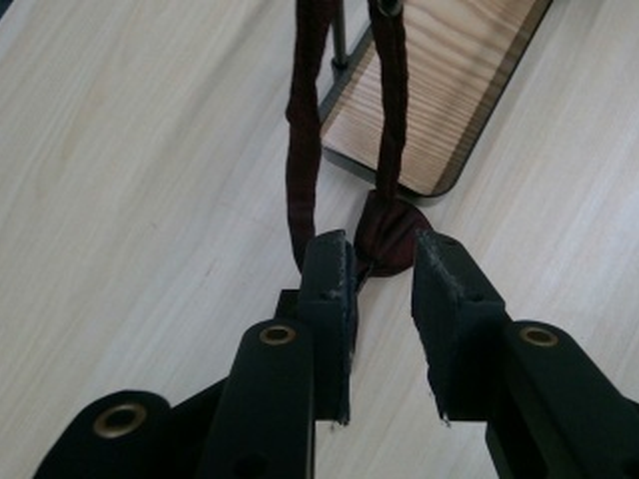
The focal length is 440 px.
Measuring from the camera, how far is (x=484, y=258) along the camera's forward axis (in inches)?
10.95

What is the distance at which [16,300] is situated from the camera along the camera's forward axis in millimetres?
316

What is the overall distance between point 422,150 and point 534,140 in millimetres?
77

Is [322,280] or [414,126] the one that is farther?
[414,126]

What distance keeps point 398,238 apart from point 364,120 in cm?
8.4

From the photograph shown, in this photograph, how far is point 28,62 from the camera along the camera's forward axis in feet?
1.124

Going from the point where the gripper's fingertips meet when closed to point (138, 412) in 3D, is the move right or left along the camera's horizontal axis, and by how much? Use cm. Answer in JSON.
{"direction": "left", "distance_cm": 4.0}

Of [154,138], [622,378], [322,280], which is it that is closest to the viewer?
[322,280]

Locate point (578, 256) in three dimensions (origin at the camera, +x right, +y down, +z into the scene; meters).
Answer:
(0.168, 0.011, 0.271)

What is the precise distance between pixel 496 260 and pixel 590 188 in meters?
0.079

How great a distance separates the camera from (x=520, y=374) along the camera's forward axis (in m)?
0.063

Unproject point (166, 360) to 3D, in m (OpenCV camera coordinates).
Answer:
(-0.102, 0.081, 0.296)

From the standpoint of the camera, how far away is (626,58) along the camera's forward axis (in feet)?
0.933

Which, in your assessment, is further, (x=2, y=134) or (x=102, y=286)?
(x=2, y=134)

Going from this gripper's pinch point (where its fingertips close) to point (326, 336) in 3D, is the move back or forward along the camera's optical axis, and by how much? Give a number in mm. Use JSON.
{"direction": "back", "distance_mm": 35}

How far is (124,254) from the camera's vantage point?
31.0cm

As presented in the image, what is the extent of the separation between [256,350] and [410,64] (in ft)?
0.898

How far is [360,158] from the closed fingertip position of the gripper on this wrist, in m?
0.185

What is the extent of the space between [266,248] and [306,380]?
23.9 centimetres

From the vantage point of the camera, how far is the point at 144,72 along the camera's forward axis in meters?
0.328

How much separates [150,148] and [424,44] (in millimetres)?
207

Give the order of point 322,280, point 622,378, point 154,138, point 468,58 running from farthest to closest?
point 154,138
point 468,58
point 622,378
point 322,280

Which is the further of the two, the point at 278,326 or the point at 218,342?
the point at 218,342

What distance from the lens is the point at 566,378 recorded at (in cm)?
5.9

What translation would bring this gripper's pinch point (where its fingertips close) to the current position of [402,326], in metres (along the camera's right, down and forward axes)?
(0.038, 0.049, 0.166)

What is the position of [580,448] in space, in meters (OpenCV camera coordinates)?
(0.030, 0.024, 0.048)

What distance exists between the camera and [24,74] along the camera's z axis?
34.1cm
